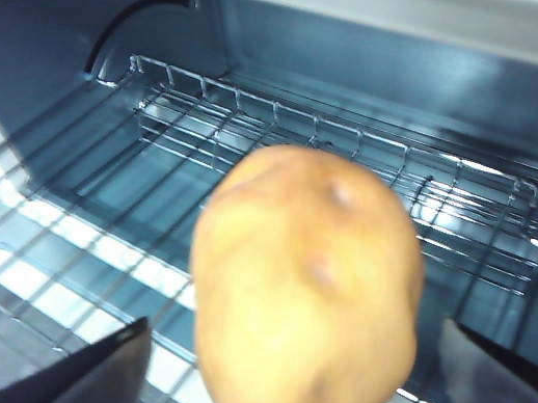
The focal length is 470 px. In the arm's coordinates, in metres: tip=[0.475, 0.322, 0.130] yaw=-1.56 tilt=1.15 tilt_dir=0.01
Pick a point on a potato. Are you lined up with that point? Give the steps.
Potato: at (308, 294)
Spot straight below the gripper: (297, 328)
Gap right in the image ≈ 0.002 m
Gap up in the image ≈ -0.008 m (measured in the arm's xy plane; from this camera angle, the point appears above the landing spot)
Image right, in the arm's axes = (cos(yaw), sin(yaw)) = (cos(-1.56), sin(-1.56)) = (0.011, -1.000)
Image up, in the arm's axes = (-sin(yaw), cos(yaw)) = (1.000, 0.011)
Move = gap right * image right + gap up * image up = 0.002 * (0.011, -1.000) + (-0.008) * (1.000, 0.011) = (-0.008, -0.002) m
New position = tip + move = (0.475, 0.322) + (-0.008, -0.002) = (0.467, 0.320) m
Length of the move = sqrt((-0.008)^2 + (-0.002)^2) = 0.008 m
Lined up (within 0.02 m)? 0.008 < 0.02, so yes
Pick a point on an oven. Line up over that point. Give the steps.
Oven: at (393, 63)
Spot straight below the gripper: (297, 328)
Gap right in the image ≈ 0.060 m
Gap up in the image ≈ 0.218 m
Image right, in the arm's axes = (cos(yaw), sin(yaw)) = (cos(-1.56), sin(-1.56)) = (0.011, -1.000)
Image up, in the arm's axes = (-sin(yaw), cos(yaw)) = (1.000, 0.011)
Move = gap right * image right + gap up * image up = 0.060 * (0.011, -1.000) + 0.218 * (1.000, 0.011) = (0.219, -0.058) m
New position = tip + move = (0.475, 0.322) + (0.219, -0.058) = (0.694, 0.264) m
Length of the move = sqrt(0.219^2 + (-0.058)^2) = 0.227 m
Lined up before moving (within 0.02 m)? 0.227 >= 0.02, so no
